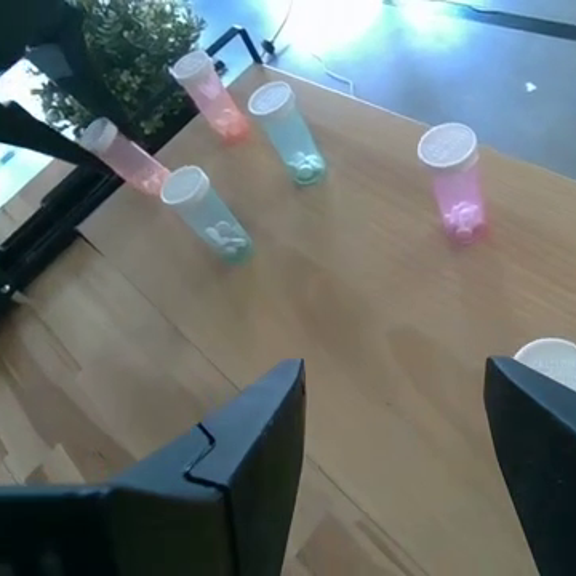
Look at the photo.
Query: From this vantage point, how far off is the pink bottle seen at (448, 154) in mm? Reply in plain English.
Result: Maybe 228 mm.
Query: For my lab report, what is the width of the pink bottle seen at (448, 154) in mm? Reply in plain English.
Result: I'd put it at 21 mm.
